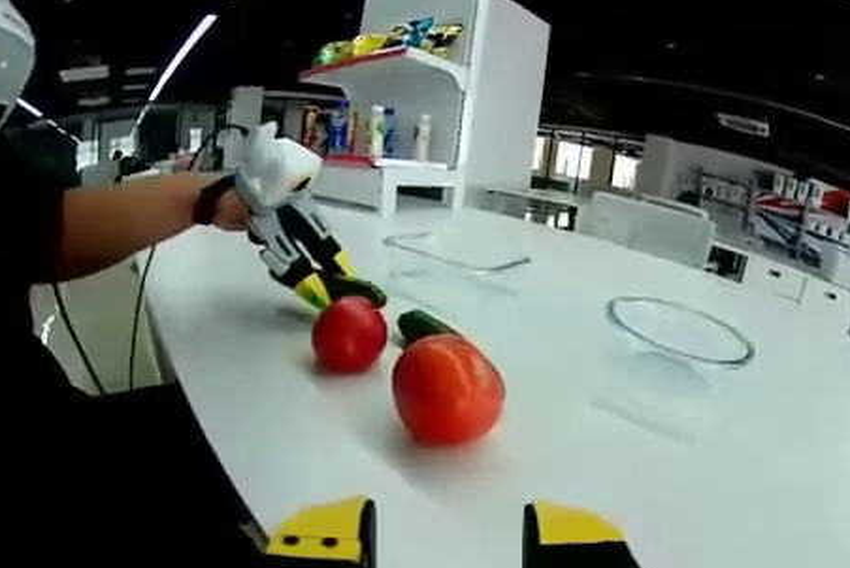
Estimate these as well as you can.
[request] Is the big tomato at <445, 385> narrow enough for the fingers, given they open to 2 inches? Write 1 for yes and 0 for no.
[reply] 0
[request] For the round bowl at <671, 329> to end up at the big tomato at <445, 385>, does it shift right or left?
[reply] Left.
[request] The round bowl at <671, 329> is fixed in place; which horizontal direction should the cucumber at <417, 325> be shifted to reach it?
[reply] Right.
